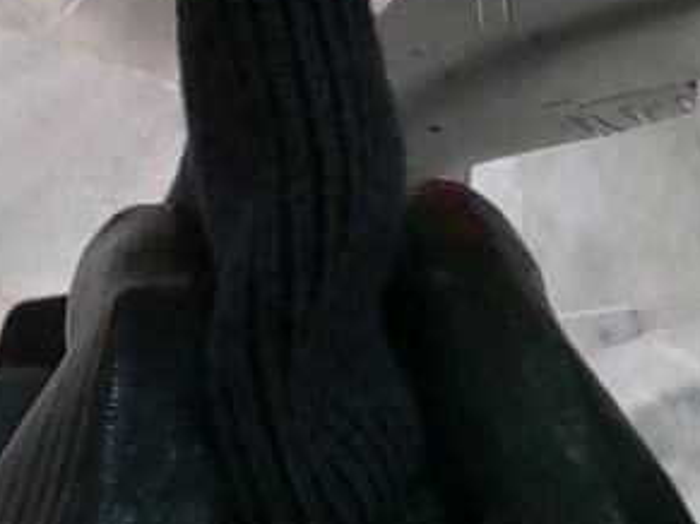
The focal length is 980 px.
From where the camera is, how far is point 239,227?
0.061 meters

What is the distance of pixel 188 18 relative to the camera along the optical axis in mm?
62

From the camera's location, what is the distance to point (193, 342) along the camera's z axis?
0.065m

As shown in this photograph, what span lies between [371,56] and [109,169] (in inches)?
33.00

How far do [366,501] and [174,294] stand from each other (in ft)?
0.063

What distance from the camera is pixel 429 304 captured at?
70 millimetres

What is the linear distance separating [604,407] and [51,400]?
0.036 metres

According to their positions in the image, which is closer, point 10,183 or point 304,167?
point 304,167

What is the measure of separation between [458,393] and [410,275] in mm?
11

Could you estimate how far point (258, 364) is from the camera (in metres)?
0.060

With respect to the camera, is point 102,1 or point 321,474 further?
point 102,1

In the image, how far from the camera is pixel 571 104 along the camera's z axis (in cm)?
37.0

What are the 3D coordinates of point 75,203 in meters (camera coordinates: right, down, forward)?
(-0.247, -0.052, 0.849)

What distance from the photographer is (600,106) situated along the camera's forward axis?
0.368m

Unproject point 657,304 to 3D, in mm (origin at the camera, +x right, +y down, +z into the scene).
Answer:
(283, 38, 954)

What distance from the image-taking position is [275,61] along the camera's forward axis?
6.0cm

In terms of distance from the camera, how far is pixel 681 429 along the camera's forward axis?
91.3 cm

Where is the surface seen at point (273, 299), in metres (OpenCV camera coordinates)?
(-0.005, 0.002, 0.060)

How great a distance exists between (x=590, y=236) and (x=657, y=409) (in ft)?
0.552
